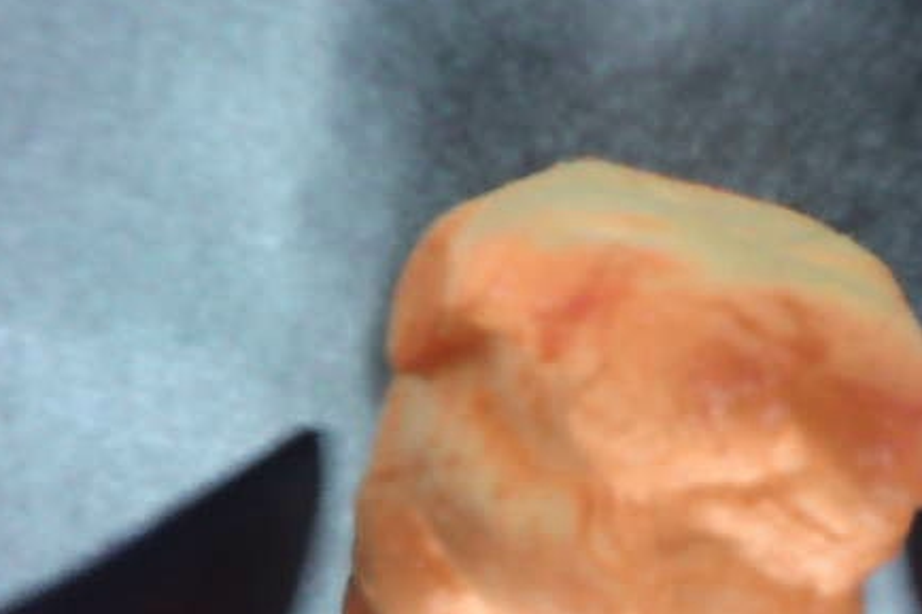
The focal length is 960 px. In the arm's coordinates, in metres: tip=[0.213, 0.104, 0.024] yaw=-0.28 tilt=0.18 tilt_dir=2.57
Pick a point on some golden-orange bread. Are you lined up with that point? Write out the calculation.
Golden-orange bread: at (668, 423)
Where the gripper would land: (611, 453)
Error right in the picture ≈ 0.011 m
Error up in the picture ≈ 0.026 m
Picture right, in the arm's axes = (cos(yaw), sin(yaw)) = (cos(-0.28), sin(-0.28)) = (0.961, -0.276)
Picture up, in the arm's axes = (-sin(yaw), cos(yaw)) = (0.276, 0.961)
Move = error right × picture right + error up × picture up = 0.011 × (0.961, -0.276) + 0.026 × (0.276, 0.961) = (0.018, 0.022) m
Goal = tip + move = (0.213, 0.104) + (0.018, 0.022) = (0.231, 0.126) m
Distance to move = √(0.018² + 0.022²) = 0.028 m
Lined up (within 0.02 m)? 0.028 ≥ 0.02, so no
